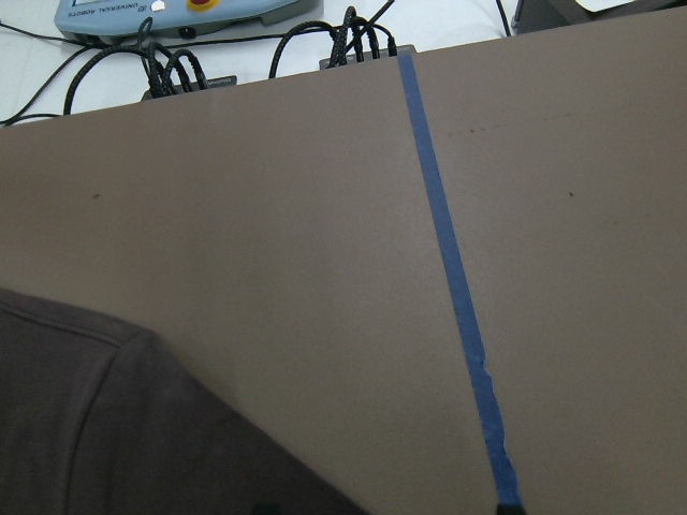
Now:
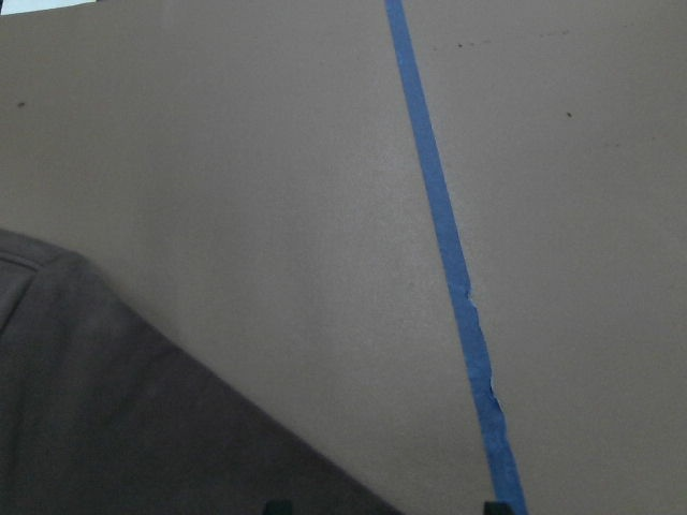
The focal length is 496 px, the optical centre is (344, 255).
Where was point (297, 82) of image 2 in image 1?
[330, 169]
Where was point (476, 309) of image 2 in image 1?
[490, 377]
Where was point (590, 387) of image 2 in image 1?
[591, 448]
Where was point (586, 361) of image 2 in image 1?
[587, 423]
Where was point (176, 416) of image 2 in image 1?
[239, 473]
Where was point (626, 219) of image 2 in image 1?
[623, 292]
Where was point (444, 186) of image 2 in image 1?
[460, 263]
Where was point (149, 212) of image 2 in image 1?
[208, 293]
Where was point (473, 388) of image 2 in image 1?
[489, 449]
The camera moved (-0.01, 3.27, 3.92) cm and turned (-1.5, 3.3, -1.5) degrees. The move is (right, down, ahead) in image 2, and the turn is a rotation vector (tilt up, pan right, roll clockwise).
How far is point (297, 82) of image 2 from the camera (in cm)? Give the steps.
Match in image 1: (330, 169)
Lens distortion: small
With the camera's turn undone = (330, 169) rotated by (1.5, -3.3, 1.5) degrees = (304, 155)
Shift in y = 155 − 82 = 73 px
Pixels from centre = 155 − 255 = -100 px
Depth = (focal length × move down − pixels from centre × move ahead) ÷ shift = (496 × 3.27 − (-100) × 3.92) ÷ 73 = (1621.92 − (-392)) ÷ 73 = 2013.92 ÷ 73 = 27.6 cm
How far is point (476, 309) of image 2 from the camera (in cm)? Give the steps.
Match in image 1: (490, 377)
Lens distortion: small
With the camera's turn undone = (490, 377) rotated by (1.5, -3.3, 1.5) degrees = (456, 365)
Shift in y = 365 − 309 = 56 px
Pixels from centre = 365 − 255 = 110 px
Depth = (focal length × move down − pixels from centre × move ahead) ÷ shift = (496 × 3.27 − 110 × 3.92) ÷ 56 = (1621.92 − 431.2) ÷ 56 = 1190.72 ÷ 56 = 21.3 cm
